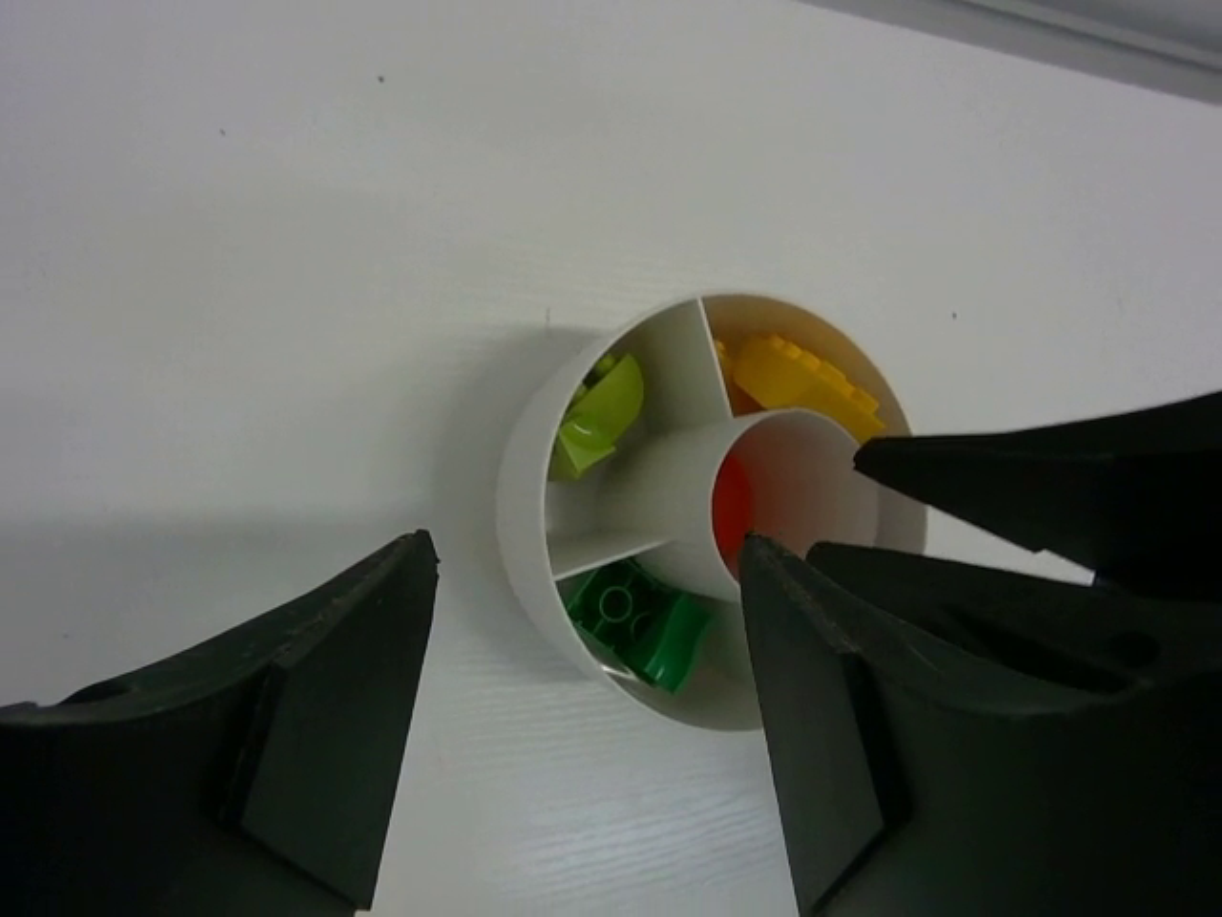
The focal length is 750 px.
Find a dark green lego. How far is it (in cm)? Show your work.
Pixel: (642, 621)
Endpoints: (570, 588), (698, 654)
Span in pixels = sqrt((698 - 570)^2 + (654 - 588)^2) = 144 px
True span ≈ 5.2 cm
Depth = focal length * true span / span in pixels = 750 * 5.2 / 144 = 27.1 cm
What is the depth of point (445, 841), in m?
0.297
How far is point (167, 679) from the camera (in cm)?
7.8
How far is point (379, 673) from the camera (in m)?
0.116
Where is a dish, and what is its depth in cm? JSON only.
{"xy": [526, 478], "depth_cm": 24.2}
